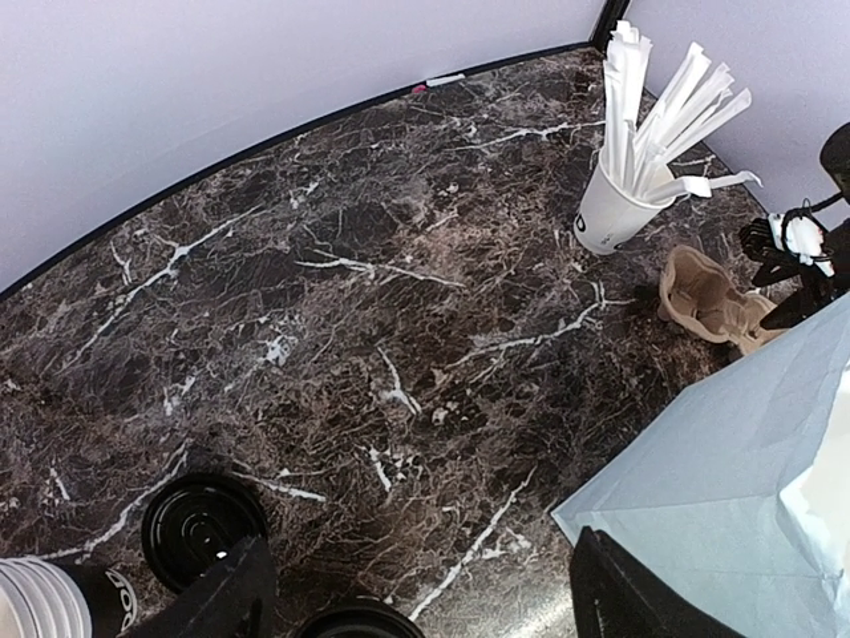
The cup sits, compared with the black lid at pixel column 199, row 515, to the right in the photo.
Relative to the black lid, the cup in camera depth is farther.
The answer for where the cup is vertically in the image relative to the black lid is up.
